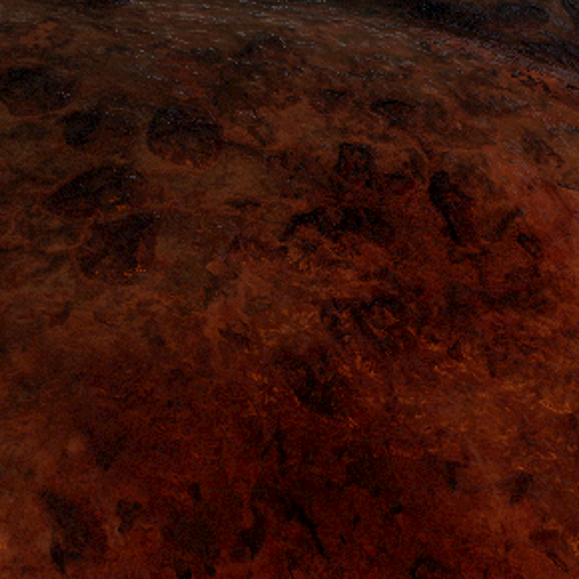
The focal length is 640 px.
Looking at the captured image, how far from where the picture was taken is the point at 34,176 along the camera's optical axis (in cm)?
142

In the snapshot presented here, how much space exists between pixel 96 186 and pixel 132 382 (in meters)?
0.51

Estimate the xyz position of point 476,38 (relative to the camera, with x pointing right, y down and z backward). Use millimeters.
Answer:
(805, -1114, -2867)

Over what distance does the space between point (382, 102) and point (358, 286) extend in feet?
2.52

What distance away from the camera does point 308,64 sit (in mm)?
2071

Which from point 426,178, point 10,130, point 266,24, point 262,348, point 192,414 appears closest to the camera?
point 192,414

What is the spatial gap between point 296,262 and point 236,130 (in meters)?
0.45

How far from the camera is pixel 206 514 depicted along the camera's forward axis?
1129 millimetres

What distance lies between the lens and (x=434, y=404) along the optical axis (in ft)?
4.67

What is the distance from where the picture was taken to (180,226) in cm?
146

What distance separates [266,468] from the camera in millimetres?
1224

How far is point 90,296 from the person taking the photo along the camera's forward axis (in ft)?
4.19

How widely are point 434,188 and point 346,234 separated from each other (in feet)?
1.11

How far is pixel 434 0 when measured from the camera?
9.94ft

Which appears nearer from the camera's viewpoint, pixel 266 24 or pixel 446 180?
pixel 446 180

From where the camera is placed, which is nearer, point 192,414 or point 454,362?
point 192,414

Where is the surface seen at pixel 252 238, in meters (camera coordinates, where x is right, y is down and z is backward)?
(-0.09, -0.13, -1.53)

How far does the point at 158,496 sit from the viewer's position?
110cm

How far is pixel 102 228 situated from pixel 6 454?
0.55 m

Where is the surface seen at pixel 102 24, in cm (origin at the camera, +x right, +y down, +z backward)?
(-61, -87, -196)

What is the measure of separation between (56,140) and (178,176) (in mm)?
322

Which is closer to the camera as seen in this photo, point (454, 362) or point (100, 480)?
point (100, 480)

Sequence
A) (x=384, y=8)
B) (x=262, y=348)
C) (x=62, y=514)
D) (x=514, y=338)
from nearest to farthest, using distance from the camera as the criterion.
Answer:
(x=62, y=514), (x=262, y=348), (x=514, y=338), (x=384, y=8)
